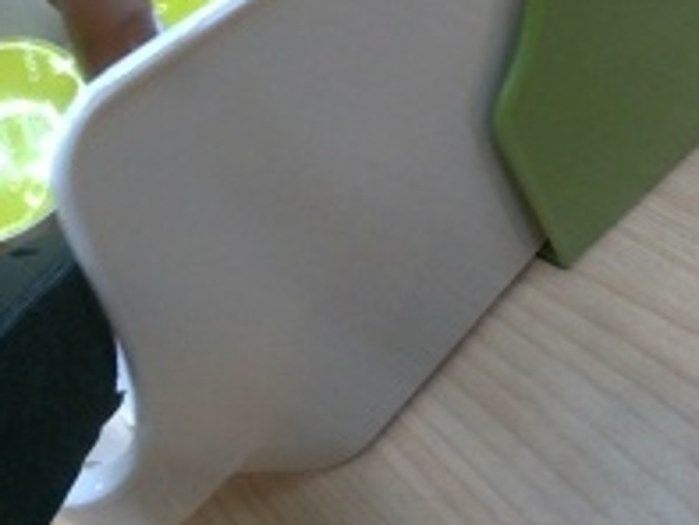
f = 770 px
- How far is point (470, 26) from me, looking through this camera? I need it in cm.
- 11.7 centimeters
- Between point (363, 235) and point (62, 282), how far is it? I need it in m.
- 0.050 meters
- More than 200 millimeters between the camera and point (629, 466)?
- nope
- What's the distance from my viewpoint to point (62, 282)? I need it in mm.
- 74 millimeters
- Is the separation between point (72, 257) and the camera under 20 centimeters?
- yep
